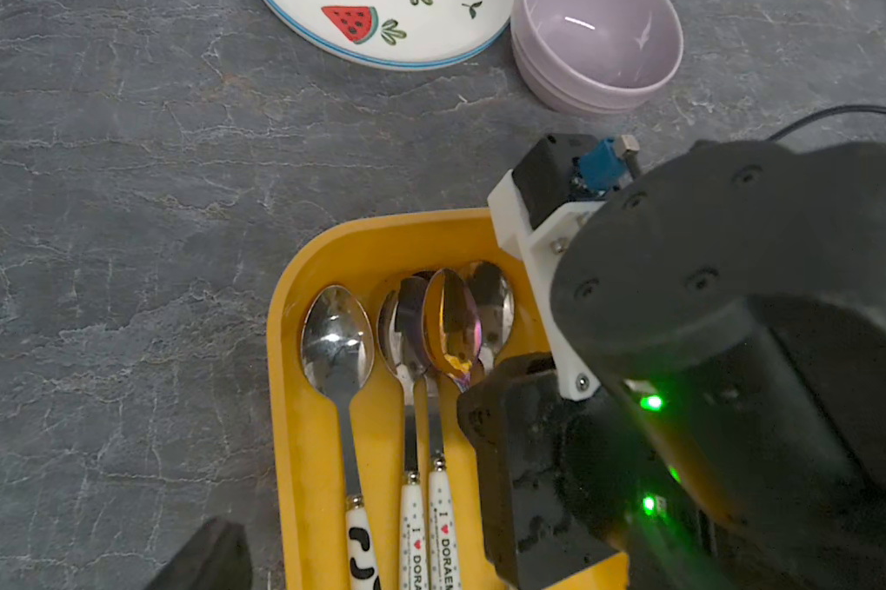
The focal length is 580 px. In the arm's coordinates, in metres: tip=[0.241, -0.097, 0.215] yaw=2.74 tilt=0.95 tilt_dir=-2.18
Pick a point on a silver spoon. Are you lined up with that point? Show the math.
Silver spoon: pixel (334, 328)
Spot straight below the gripper: (315, 526)
Error right in the image ≈ 0.001 m
Error up in the image ≈ 0.083 m
Image right, in the arm's axes = (cos(yaw), sin(yaw)) = (cos(2.74), sin(2.74)) = (-0.920, 0.391)
Image up, in the arm's axes = (-sin(yaw), cos(yaw)) = (-0.391, -0.920)
Move = error right × image right + error up × image up = 0.001 × (-0.920, 0.391) + 0.083 × (-0.391, -0.920) = (-0.033, -0.076) m
Target = tip + move = (0.241, -0.097) + (-0.033, -0.076) = (0.208, -0.173) m
Distance to move = √((-0.033)² + (-0.076)²) = 0.083 m
Lined up (within 0.02 m)? 0.083 ≥ 0.02, so no
